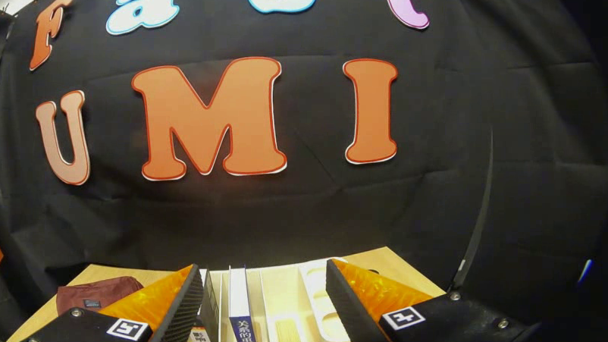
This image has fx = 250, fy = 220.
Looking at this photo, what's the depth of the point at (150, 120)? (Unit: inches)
about 18.2 in
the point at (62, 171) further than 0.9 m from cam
no
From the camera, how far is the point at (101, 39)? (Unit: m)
about 0.372 m
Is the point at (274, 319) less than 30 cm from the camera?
no
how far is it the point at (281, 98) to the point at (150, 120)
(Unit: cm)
about 31.0 cm
